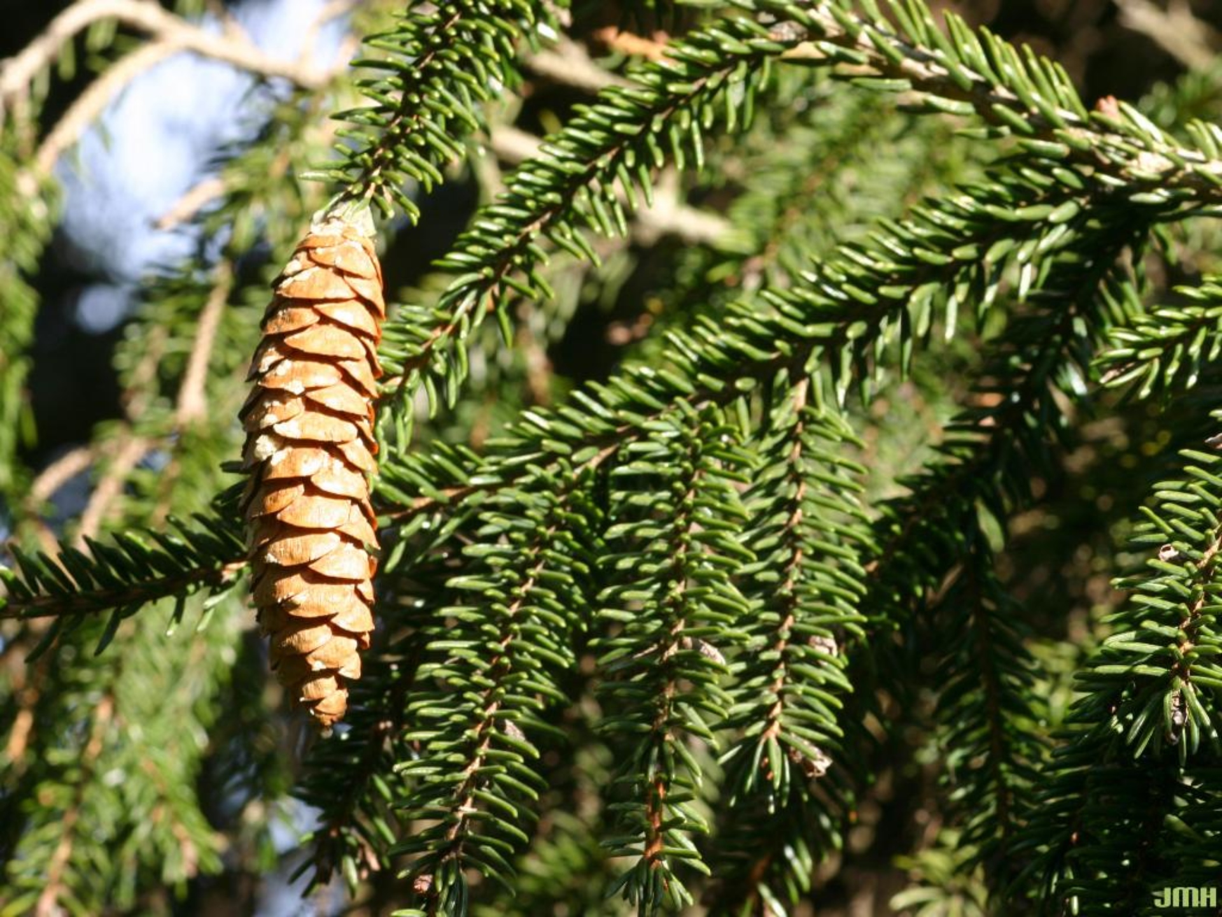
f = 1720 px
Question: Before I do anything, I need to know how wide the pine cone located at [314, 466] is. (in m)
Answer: 0.018 m

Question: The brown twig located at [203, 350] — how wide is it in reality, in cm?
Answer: 0.5 cm

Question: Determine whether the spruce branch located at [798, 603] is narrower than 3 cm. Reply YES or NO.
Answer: YES

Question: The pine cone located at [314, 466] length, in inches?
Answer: 2.8 in

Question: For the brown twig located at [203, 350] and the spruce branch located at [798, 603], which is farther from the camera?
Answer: the brown twig

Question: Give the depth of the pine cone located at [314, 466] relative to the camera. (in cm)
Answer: 24.6 cm

